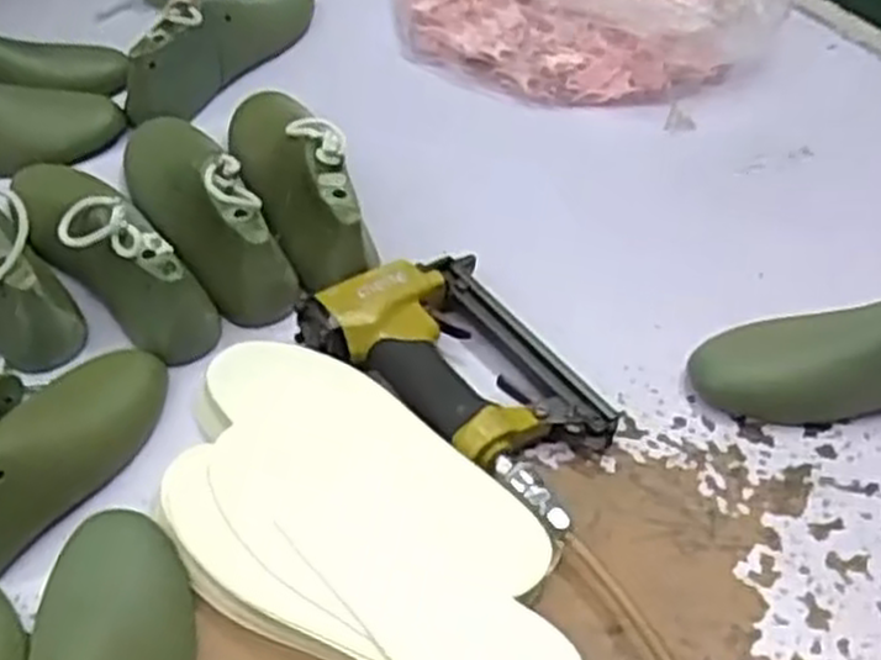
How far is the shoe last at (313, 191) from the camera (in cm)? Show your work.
Edges: (258, 92), (355, 275)
Actual size ≈ 16.5 cm
Size in the image = √((355 - 258)² + (275 - 92)²) = 207 px
Focal length ≈ 960 px
Depth = focal length · actual size / size in the image = 960 · 16.5 / 207 = 76.5 cm
